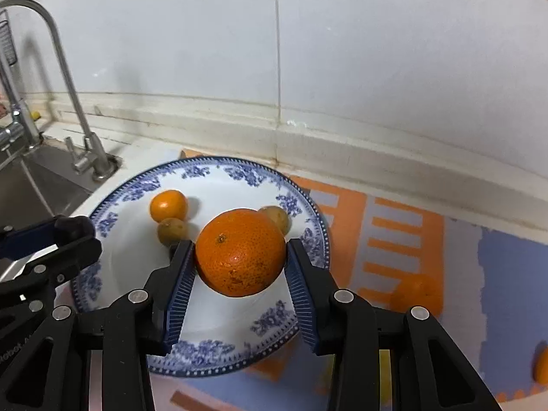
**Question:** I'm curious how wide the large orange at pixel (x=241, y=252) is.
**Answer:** 38 mm

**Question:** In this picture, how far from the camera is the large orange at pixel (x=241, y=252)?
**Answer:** 101 mm

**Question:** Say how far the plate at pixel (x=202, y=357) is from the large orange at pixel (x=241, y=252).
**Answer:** 91 mm

